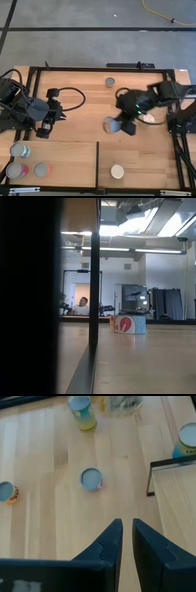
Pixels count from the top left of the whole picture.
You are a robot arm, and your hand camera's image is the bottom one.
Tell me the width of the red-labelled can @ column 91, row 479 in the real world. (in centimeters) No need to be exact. 7
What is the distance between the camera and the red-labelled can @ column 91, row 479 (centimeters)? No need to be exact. 51
